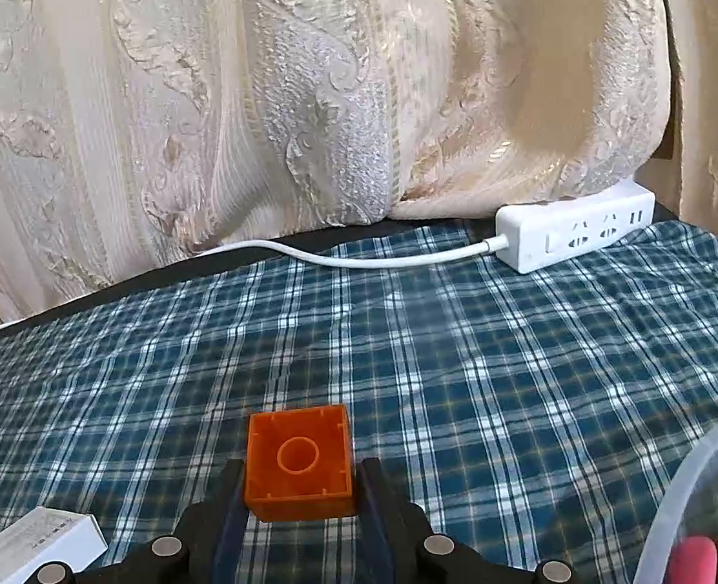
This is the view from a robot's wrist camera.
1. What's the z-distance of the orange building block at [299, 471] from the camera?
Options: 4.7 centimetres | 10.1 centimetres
10.1 centimetres
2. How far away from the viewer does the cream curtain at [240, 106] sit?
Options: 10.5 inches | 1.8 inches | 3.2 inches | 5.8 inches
10.5 inches
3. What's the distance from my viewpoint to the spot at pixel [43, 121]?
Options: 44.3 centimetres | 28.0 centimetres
28.0 centimetres
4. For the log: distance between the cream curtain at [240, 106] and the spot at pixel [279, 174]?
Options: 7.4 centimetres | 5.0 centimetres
7.4 centimetres
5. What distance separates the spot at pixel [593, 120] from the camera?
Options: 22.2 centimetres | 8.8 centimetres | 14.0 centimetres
22.2 centimetres
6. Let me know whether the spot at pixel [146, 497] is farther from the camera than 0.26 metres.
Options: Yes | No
No
